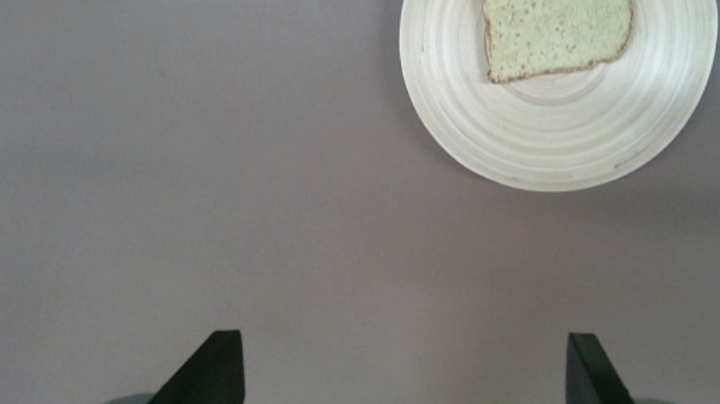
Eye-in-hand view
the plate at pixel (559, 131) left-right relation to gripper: right
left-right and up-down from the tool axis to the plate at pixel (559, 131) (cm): right 13.4 / up 5.4
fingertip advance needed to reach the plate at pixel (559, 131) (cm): 41.4
